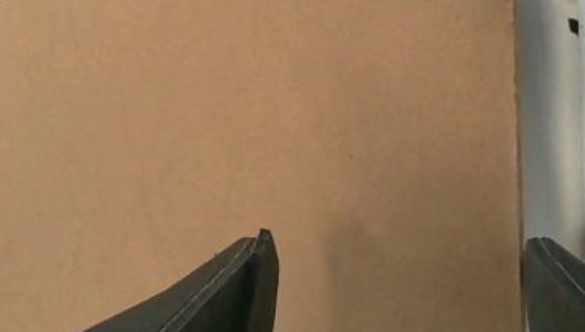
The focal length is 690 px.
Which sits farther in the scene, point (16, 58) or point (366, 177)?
point (16, 58)

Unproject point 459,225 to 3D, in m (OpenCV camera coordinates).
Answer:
(0.046, 0.016, 0.186)

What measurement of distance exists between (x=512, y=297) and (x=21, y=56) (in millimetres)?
269

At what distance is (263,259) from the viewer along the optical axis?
0.139 m

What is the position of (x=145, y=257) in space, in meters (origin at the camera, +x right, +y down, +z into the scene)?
(-0.054, 0.034, 0.272)

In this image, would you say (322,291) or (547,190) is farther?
(322,291)

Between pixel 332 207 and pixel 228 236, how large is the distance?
46 millimetres

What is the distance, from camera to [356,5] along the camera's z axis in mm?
219

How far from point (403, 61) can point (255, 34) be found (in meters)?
0.064

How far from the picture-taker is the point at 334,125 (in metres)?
0.219

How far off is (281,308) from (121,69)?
0.128 m

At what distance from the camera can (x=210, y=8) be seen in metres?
0.264

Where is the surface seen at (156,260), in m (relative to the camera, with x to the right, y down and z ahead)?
(-0.049, 0.035, 0.267)

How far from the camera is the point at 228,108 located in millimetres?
251

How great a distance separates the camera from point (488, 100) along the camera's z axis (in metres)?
0.184

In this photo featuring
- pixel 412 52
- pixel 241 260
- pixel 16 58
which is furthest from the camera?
pixel 16 58

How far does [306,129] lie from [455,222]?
63 mm

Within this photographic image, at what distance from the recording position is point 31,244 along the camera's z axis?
1.071 ft

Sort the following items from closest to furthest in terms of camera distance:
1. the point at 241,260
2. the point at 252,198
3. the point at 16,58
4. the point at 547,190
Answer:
the point at 241,260 < the point at 547,190 < the point at 252,198 < the point at 16,58

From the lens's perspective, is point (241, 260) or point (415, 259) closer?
point (241, 260)

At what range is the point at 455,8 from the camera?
195 millimetres

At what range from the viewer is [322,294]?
0.215m

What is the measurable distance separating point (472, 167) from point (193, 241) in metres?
0.112
